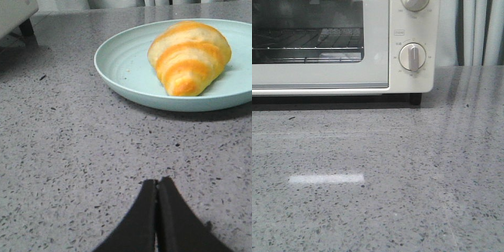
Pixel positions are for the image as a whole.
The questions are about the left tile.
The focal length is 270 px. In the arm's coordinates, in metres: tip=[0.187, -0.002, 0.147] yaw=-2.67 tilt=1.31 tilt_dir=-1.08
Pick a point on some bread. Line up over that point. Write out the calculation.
Bread: pixel (190, 55)
Where the gripper would land: (170, 250)
Gap right in the image ≈ 0.031 m
Gap up in the image ≈ 0.157 m
Image right, in the arm's axes = (cos(yaw), sin(yaw)) = (cos(-2.67), sin(-2.67)) = (-0.891, -0.454)
Image up, in the arm's axes = (-sin(yaw), cos(yaw)) = (0.454, -0.891)
Move = gap right × image right + gap up × image up = 0.031 × (-0.891, -0.454) + 0.157 × (0.454, -0.891) = (0.044, -0.154) m
Goal = tip + move = (0.187, -0.002) + (0.044, -0.154) = (0.231, -0.156) m
Distance to move = √(0.044² + (-0.154)²) = 0.160 m
Lined up to begin with (within 0.02 m)? 0.160 ≥ 0.02, so no
